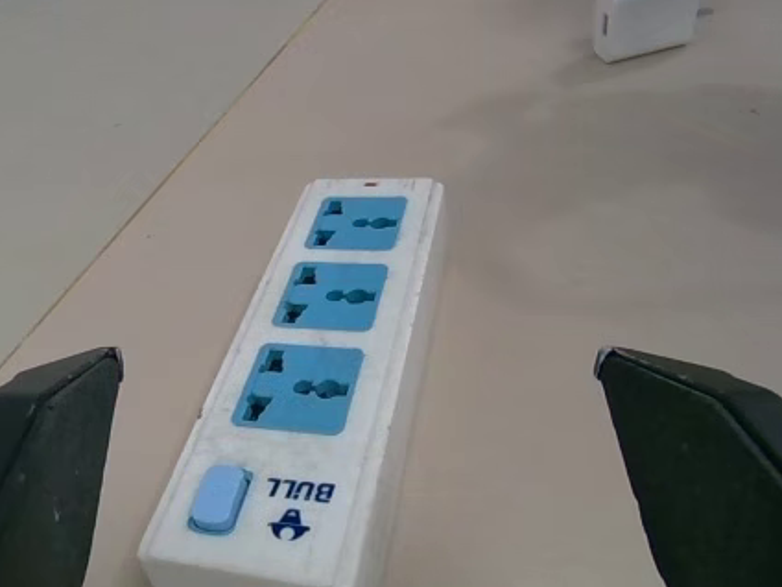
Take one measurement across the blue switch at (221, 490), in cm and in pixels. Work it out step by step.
Physical size ~ 1.9 cm
Edge pixels: (206, 533), (231, 465)
Apparent size = sqrt((231 - 206)**2 + (533 - 465)**2) = 72 px
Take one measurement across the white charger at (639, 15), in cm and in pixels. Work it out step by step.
Physical size ~ 5.5 cm
Edge pixels: (595, 26), (700, 0)
Apparent size = sqrt((700 - 595)**2 + (26 - 0)**2) = 108 px
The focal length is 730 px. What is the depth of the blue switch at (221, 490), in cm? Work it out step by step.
Depth = focal length * physical size / apparent size = 730 * 1.9 / 72 = 19.3 cm
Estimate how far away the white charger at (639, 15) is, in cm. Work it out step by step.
Depth = focal length * physical size / apparent size = 730 * 5.5 / 108 = 37.2 cm
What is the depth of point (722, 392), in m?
0.077
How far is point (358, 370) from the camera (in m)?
0.217
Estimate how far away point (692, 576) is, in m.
0.081
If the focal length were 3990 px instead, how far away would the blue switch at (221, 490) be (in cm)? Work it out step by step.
Depth = focal length * physical size / apparent size = 3990 * 1.9 / 72 = 105.3 cm
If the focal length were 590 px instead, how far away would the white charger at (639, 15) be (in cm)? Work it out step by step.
Depth = focal length * physical size / apparent size = 590 * 5.5 / 108 = 30.0 cm
